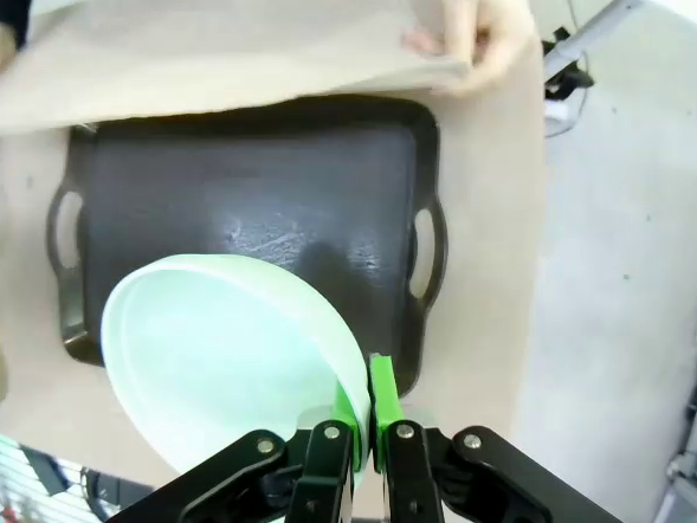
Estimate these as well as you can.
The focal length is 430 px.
### Where along the depth axis is the spot at pixel <646, 49>, counting from the camera?
125.8 cm

### Which sits further from the lens, the bowl at pixel <227, 355> or the dark tray at pixel <263, 202>?
The dark tray

### Estimate the distance that separates the bowl at pixel <227, 355> and the dark tray at pixel <263, 202>.
26.3 cm

### farther from camera: the spot at pixel <618, 315> than the spot at pixel <123, 82>?
Yes

### What distance separates the spot at pixel <414, 516> from the camera?
7.5 cm

### Not the pixel distance, the real one: how far is the spot at pixel <123, 82> from the spot at pixel <624, 301>?
158.1 cm

### how far between the spot at pixel <517, 217> and the spot at pixel <618, 315>
123.3 cm

### Find the depth of the spot at pixel <624, 301>.
132.2 cm

